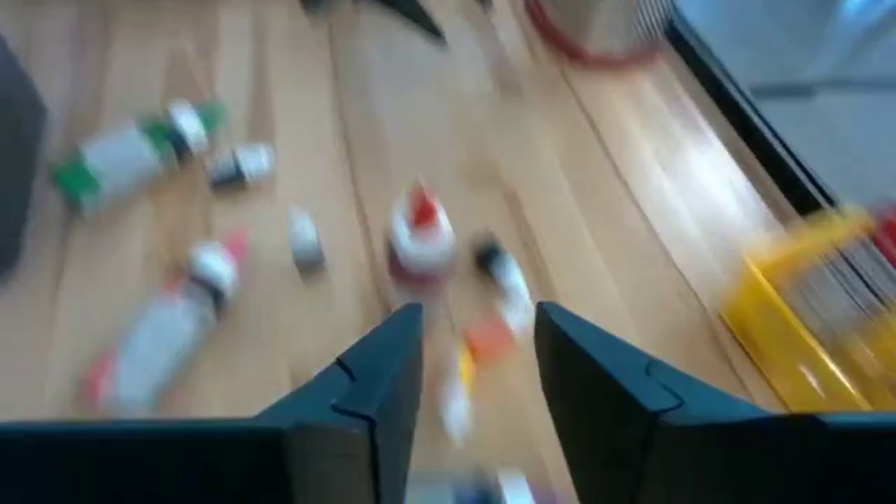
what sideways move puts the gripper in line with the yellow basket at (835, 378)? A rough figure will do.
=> 20 centimetres right.
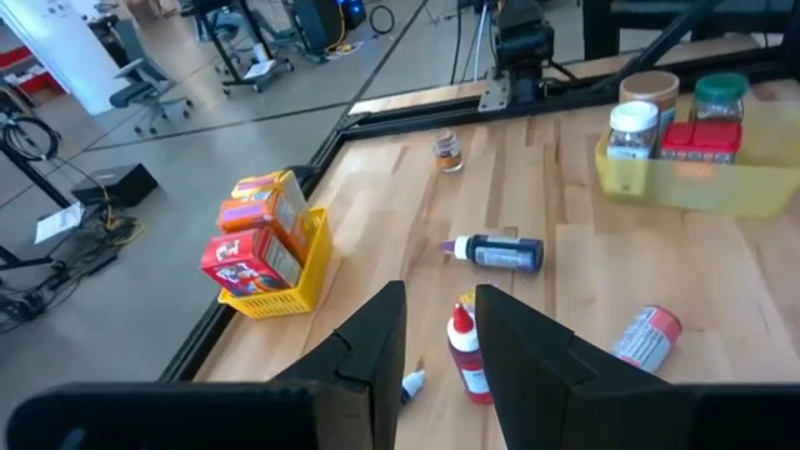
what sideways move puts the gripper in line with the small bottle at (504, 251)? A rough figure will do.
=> 10 centimetres right.
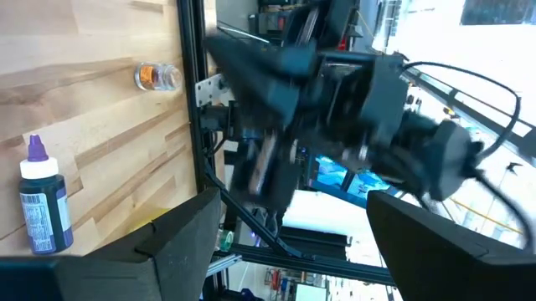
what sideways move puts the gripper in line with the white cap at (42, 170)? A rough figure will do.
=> 23 centimetres left.
